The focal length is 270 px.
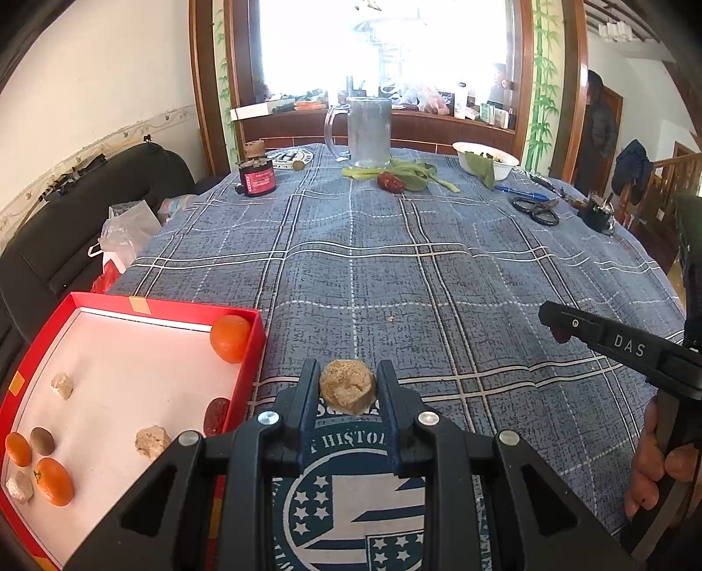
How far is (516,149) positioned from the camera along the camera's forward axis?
29.70 inches

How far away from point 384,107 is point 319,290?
1.188 feet

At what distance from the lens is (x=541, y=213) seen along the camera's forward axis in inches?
14.65

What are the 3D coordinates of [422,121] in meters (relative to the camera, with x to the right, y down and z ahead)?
(0.264, -0.627, 0.791)

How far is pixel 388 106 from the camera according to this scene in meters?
0.382

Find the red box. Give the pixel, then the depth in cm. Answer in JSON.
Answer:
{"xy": [258, 351], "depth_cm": 17.3}

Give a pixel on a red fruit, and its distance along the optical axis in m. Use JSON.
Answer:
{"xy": [391, 182], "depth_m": 0.383}

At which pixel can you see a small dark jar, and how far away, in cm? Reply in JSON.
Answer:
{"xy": [257, 177], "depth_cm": 38.2}

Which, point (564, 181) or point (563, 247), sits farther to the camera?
point (564, 181)

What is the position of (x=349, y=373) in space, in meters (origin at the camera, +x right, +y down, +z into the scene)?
(0.001, 0.033, 0.114)

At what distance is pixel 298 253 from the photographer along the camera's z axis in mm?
271

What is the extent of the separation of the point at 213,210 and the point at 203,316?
24.8cm

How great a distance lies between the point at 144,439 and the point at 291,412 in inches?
4.36

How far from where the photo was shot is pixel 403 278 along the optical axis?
24.4 cm

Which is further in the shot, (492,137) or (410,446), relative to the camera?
(492,137)

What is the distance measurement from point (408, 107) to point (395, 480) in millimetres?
1106

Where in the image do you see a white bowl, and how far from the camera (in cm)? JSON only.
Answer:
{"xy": [504, 170], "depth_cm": 44.2}

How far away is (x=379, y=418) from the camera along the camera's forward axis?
0.491 ft

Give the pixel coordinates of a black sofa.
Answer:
[87,220]

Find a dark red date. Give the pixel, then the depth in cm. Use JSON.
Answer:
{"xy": [216, 415], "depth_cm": 13.0}

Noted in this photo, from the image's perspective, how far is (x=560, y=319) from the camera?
145 millimetres

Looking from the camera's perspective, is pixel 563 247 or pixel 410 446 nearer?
pixel 410 446

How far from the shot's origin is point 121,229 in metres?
0.501
